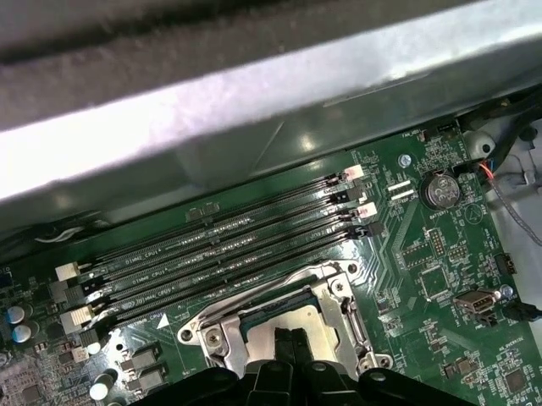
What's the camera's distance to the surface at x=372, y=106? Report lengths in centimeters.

11.0cm

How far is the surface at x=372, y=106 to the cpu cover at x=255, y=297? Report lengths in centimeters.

11.1cm

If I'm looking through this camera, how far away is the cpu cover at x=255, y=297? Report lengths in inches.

6.8in

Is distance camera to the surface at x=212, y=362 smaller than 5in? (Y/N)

N

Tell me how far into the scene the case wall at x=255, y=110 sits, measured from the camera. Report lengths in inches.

1.2in

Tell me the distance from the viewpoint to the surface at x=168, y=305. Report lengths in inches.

6.6in

